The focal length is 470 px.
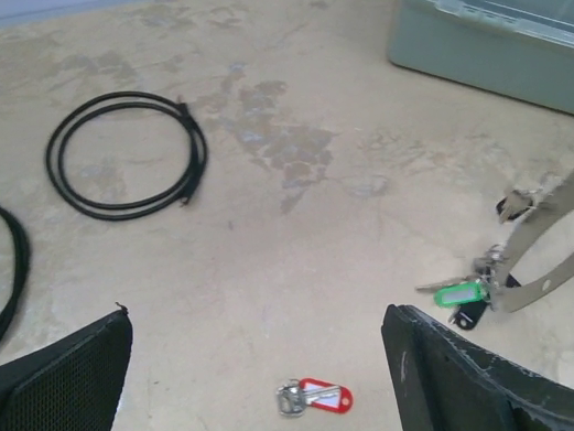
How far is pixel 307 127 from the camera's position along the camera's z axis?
20.80 inches

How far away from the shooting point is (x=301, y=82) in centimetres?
55.9

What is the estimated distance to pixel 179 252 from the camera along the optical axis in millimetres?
439

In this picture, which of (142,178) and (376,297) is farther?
(142,178)

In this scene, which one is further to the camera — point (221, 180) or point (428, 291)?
point (221, 180)

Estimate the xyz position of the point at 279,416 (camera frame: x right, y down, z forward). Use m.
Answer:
(-0.006, 0.164, 0.380)

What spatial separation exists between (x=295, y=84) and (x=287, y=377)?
33.1 centimetres

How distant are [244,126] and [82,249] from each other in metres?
0.21

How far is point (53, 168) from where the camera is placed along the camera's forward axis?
1.530ft

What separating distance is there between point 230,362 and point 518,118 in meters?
0.44

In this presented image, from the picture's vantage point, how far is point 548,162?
21.36 inches

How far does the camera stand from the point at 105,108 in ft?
1.66

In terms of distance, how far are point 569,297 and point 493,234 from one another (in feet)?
0.31

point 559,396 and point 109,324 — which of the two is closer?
point 559,396

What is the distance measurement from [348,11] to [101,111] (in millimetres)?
341

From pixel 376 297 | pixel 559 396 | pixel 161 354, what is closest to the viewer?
pixel 559 396

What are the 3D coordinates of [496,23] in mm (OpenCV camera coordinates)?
(210, -192, 479)

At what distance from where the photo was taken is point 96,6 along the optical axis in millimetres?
584

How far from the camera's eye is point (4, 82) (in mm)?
511

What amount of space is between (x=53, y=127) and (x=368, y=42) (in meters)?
0.38

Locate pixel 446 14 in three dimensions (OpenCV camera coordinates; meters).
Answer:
(0.162, -0.203, 0.486)

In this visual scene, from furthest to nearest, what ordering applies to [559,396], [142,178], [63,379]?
[142,178], [63,379], [559,396]

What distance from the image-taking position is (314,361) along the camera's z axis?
405mm
